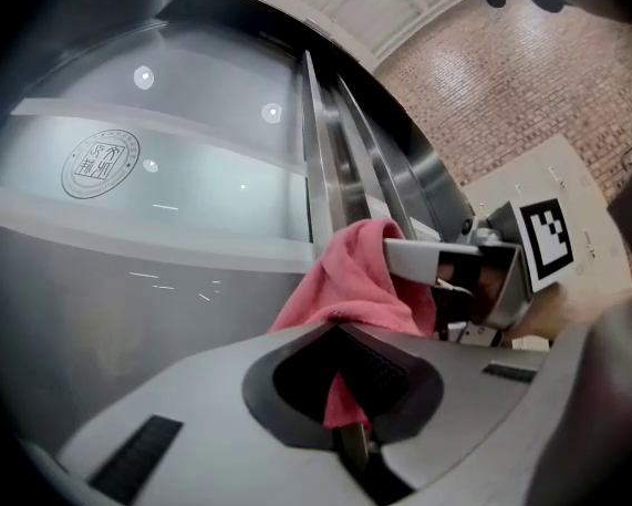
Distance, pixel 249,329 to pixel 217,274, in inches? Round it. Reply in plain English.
It's about 3 in.
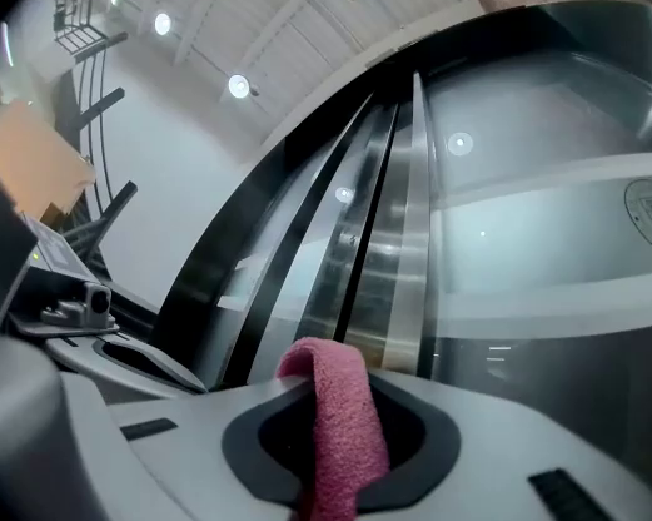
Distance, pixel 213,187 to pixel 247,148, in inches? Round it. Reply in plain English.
It's about 55 in.
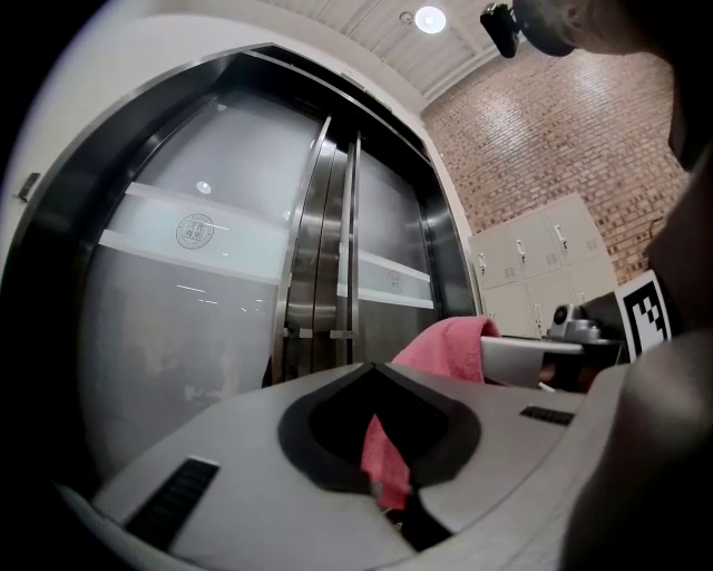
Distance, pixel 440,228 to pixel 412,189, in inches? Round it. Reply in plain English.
It's about 19 in.
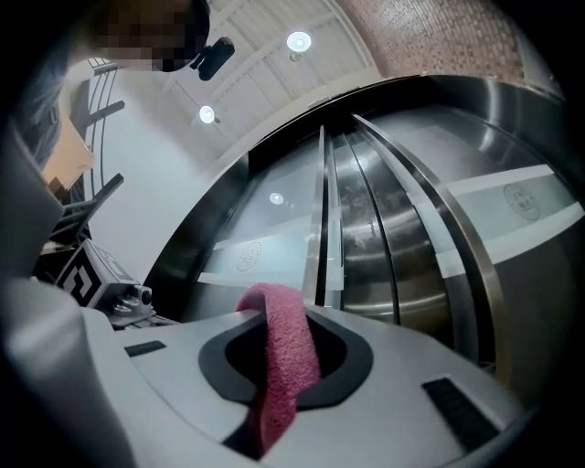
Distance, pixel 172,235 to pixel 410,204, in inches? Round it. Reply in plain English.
It's about 39 in.
